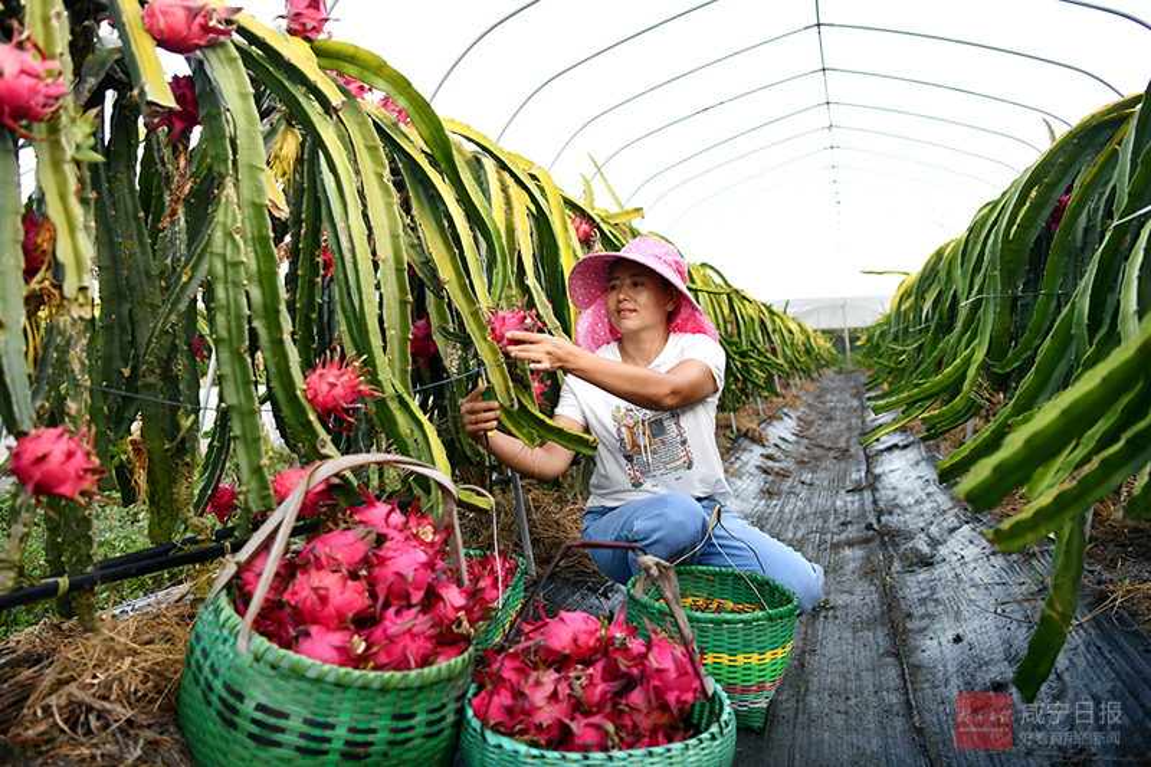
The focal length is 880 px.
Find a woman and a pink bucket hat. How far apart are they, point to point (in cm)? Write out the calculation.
Woman: at (642, 419), depth ≈ 218.4 cm
Pink bucket hat: at (597, 291), depth ≈ 239.2 cm
Gap across the image ≈ 35.6 cm
Depth gap = 239.2 - 218.4 = 20.8 cm
Distance = sqrt(gap across the image^2 + depth gap^2) = sqrt(35.6^2 + 20.8^2) = 41.2 cm
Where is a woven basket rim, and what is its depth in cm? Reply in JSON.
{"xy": [593, 757], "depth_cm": 111.5}
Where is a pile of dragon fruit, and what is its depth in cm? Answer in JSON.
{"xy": [376, 595], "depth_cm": 116.1}
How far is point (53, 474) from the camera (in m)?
1.032
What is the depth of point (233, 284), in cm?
131.1
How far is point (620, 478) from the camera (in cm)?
219.5
